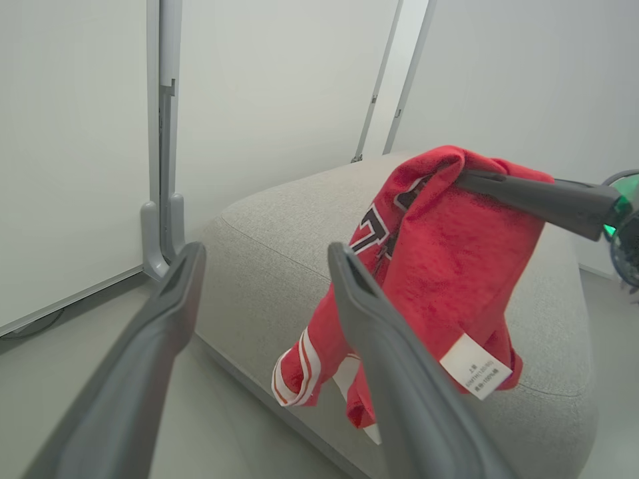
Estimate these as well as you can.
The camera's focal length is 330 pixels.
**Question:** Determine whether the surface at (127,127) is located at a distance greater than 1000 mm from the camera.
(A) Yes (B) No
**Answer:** (B) No

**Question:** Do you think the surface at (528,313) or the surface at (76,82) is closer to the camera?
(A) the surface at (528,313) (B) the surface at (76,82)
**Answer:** (A) the surface at (528,313)

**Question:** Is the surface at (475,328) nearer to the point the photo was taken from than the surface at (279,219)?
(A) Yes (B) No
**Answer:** (A) Yes

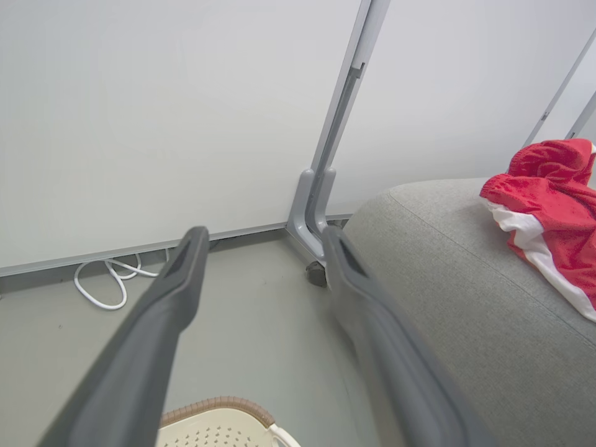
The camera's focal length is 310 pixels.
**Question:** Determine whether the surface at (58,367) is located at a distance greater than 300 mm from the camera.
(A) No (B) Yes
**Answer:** (B) Yes

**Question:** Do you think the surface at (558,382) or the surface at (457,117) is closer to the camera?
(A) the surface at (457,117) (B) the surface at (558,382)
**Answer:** (B) the surface at (558,382)

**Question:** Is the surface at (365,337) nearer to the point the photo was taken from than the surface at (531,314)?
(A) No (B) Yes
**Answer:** (B) Yes

